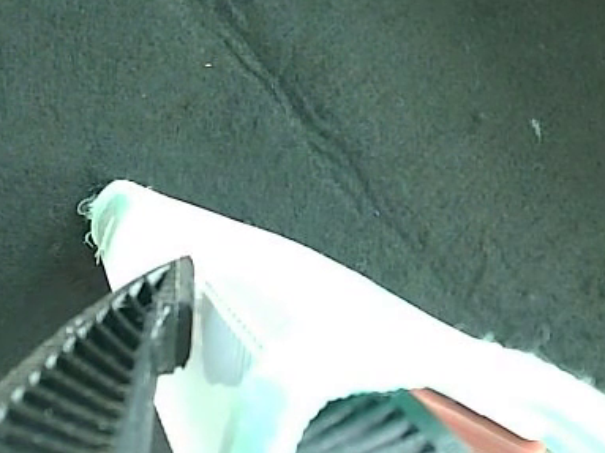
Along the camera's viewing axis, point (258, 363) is 0.110 m out.
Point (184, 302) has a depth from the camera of 0.135 m.
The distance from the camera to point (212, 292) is 0.136 m.
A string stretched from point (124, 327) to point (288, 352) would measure 0.030 m.
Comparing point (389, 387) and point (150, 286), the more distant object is point (150, 286).
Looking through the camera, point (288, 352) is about 0.108 m away.
